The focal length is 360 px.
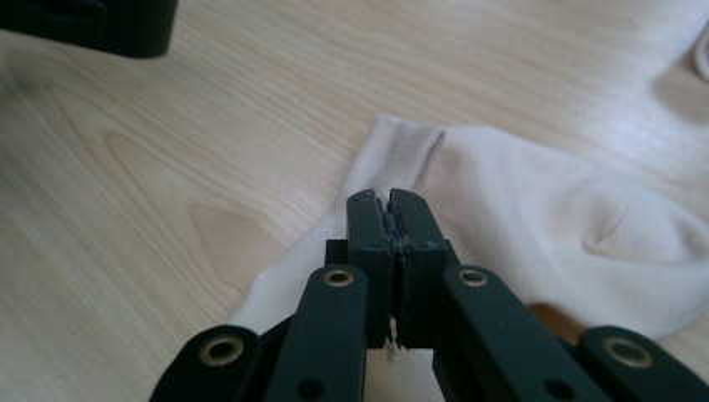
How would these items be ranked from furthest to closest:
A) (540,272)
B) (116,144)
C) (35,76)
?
1. (35,76)
2. (116,144)
3. (540,272)

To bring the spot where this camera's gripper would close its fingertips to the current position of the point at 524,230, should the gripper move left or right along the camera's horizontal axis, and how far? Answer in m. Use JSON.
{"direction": "right", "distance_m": 0.036}

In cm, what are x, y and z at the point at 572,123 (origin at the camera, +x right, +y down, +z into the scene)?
(9.6, -3.4, 15.9)

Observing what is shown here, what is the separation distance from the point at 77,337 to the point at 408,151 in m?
0.120

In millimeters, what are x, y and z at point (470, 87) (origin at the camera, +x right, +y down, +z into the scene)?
(55, -53, 170)

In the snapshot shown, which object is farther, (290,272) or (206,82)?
(206,82)

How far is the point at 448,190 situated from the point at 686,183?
0.105 meters

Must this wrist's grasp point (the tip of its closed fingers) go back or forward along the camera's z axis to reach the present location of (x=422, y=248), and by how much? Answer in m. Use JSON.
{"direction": "back", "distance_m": 0.039}

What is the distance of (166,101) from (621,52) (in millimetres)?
225

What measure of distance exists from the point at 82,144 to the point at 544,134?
0.197 metres

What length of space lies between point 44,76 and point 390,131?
17.4 cm

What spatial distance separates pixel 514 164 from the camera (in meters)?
0.128

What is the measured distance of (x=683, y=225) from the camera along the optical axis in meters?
0.107

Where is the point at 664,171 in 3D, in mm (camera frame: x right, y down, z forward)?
(125, -12, 145)

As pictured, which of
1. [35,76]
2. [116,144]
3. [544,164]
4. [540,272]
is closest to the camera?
[540,272]

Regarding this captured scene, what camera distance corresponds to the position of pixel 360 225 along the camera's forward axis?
0.083 m

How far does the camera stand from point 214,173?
14.6 centimetres

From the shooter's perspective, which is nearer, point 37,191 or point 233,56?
point 37,191

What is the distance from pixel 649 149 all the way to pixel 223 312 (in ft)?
0.586

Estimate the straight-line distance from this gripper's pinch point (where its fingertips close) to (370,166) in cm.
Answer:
2.2

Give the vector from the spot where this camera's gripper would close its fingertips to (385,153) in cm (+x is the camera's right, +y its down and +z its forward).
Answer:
(0.2, -2.2, 1.0)

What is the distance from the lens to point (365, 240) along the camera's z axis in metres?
0.077

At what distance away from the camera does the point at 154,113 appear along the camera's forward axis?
0.163 meters

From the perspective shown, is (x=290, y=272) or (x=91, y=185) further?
(x=91, y=185)

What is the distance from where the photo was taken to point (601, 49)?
0.184 m

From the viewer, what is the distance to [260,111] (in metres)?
0.163

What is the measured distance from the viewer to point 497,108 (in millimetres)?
163
